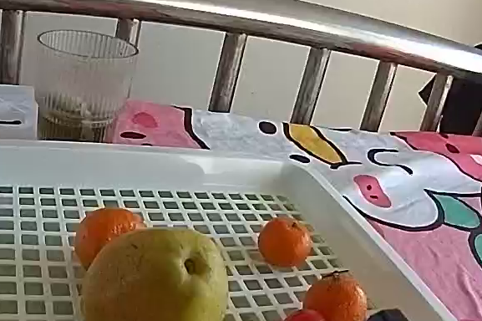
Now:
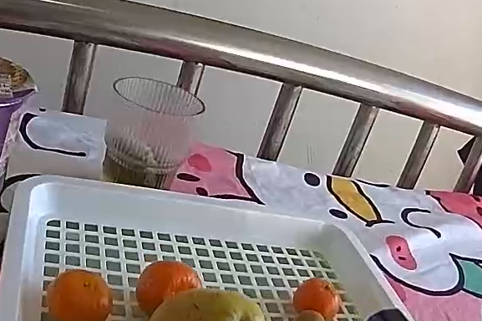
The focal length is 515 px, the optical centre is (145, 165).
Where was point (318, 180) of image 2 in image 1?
[274, 129]
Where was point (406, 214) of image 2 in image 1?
[373, 154]
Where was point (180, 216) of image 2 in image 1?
[123, 167]
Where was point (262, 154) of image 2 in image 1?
[212, 107]
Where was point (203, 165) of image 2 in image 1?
[148, 122]
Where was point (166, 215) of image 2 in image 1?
[107, 168]
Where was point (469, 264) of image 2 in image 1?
[447, 198]
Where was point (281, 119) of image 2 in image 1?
[228, 71]
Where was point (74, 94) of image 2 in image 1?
[8, 66]
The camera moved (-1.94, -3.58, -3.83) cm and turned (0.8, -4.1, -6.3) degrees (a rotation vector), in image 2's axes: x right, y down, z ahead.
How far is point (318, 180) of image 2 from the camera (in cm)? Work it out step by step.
In image 1: (274, 129)
Lens distortion: too large to triangulate
Estimated depth ≈ 64.5 cm
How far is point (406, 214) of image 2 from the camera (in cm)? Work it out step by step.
In image 1: (373, 154)
Lens distortion: too large to triangulate
Estimated depth ≈ 62.7 cm
